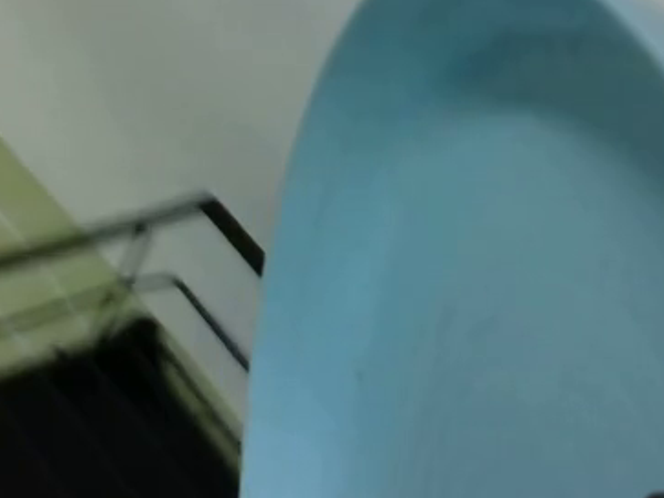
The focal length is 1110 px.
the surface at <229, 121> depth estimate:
50.6 cm.
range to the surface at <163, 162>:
54.5 cm.
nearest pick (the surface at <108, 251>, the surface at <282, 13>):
The surface at <282, 13>.
